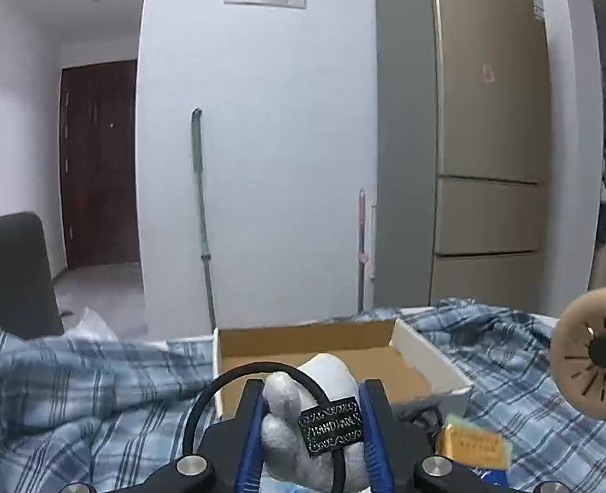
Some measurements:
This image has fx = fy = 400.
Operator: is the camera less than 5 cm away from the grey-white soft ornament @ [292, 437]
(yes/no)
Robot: No.
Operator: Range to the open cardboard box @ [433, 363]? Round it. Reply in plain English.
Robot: The range from the camera to the open cardboard box @ [433, 363] is 42 cm.
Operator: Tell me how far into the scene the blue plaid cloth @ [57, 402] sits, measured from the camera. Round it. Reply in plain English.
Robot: Measured from the camera, the blue plaid cloth @ [57, 402] is 29 cm away.
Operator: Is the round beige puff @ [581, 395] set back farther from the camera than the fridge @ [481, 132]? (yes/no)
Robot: No.
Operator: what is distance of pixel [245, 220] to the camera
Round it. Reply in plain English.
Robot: From the viewpoint of this photo, pixel [245, 220] is 150 cm away.
